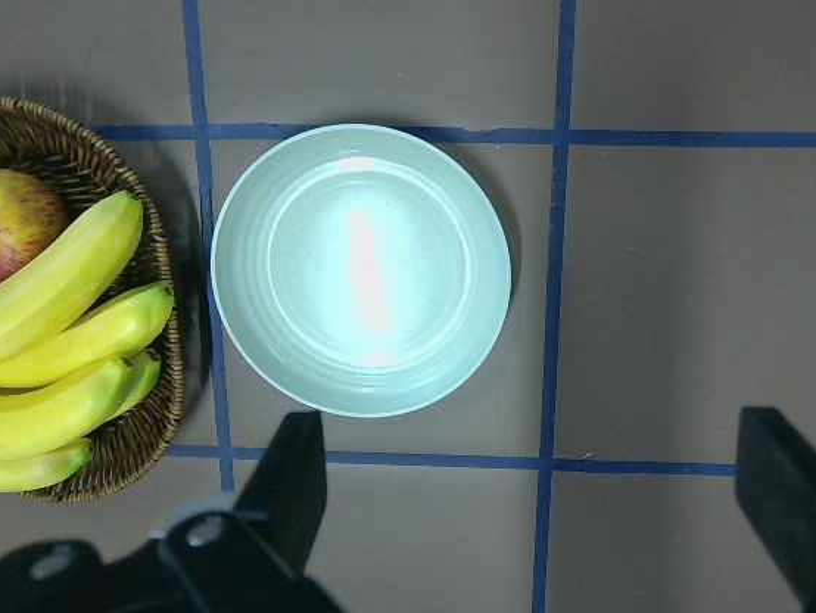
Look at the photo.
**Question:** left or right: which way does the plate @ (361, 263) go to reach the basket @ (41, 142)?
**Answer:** left

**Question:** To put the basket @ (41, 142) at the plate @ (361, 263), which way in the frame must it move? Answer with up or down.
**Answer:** down

